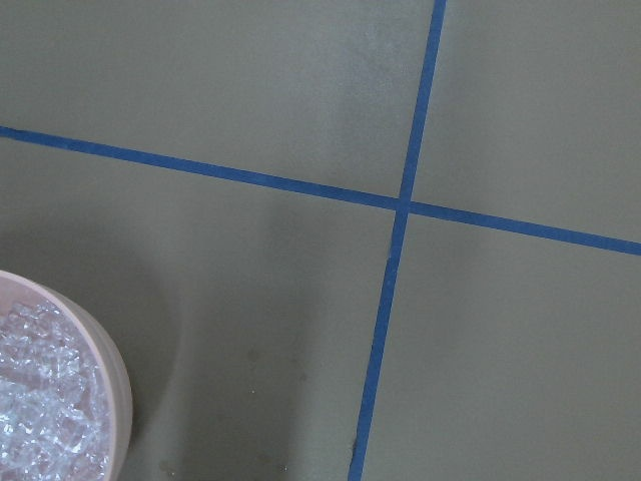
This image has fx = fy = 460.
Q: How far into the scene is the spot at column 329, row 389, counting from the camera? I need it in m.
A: About 0.362 metres from the camera.
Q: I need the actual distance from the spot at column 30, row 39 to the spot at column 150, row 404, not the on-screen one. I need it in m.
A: 0.334 metres
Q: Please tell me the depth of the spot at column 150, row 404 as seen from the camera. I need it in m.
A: Roughly 0.364 metres.
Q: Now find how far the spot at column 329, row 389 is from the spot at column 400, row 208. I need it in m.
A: About 0.155 metres apart.
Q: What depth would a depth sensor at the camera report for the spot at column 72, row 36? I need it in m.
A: 0.408 metres from the camera.
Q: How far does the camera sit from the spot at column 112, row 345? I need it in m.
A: Its depth is about 0.323 metres.
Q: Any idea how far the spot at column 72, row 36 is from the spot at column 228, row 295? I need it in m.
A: It comes to 0.269 metres.
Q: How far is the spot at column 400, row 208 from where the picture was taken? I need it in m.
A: Maybe 0.380 metres.
